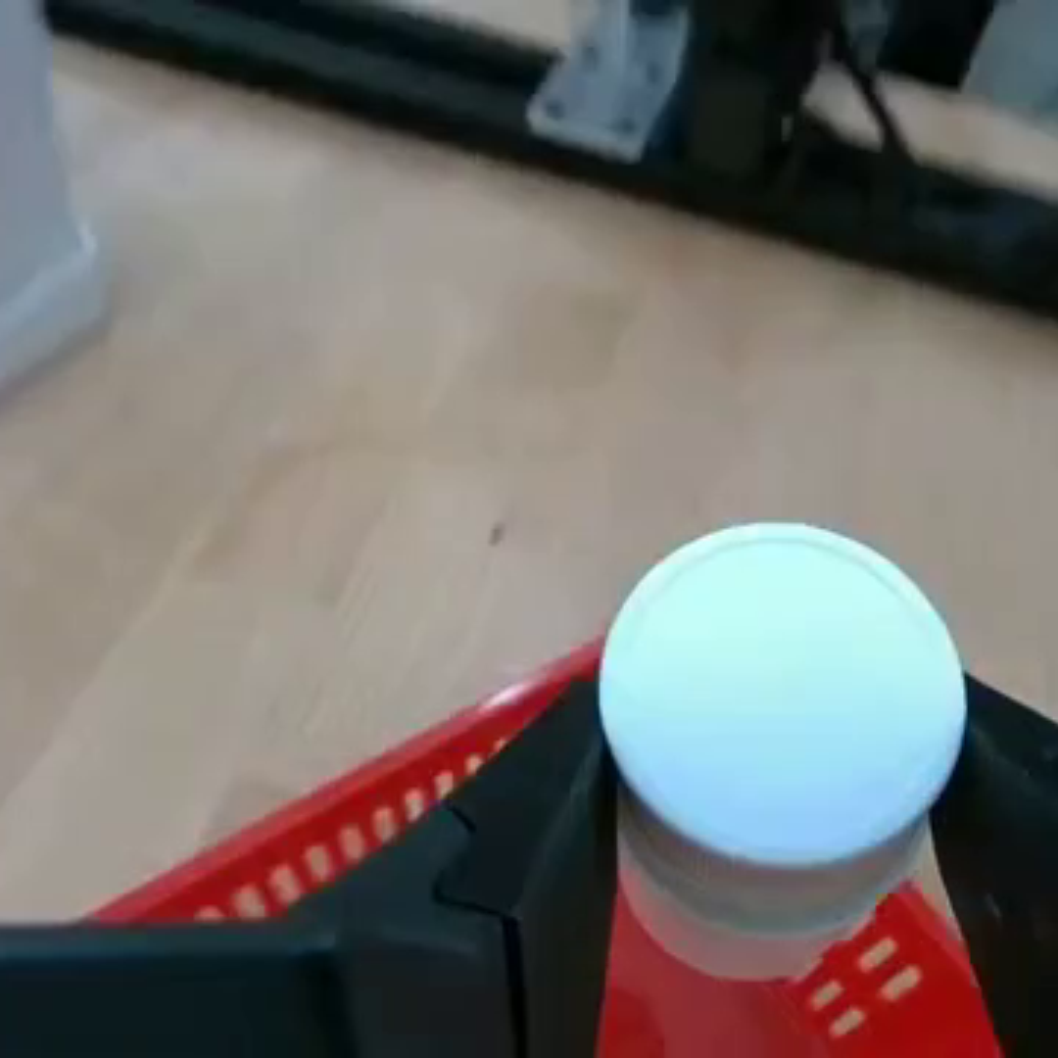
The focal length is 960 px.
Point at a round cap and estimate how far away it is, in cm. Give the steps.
Position in the image: (777, 671)
Edges: (601, 695), (962, 695)
Apparent size = 962 - 601 = 361 px
True size: about 3.4 cm
Depth = focal length * true size / apparent size = 960 * 3.4 / 361 = 9.0 cm
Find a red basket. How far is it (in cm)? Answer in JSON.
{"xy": [889, 1000], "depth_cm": 19.5}
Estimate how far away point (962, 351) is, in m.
0.387
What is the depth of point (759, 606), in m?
0.094
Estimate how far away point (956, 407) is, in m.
0.365
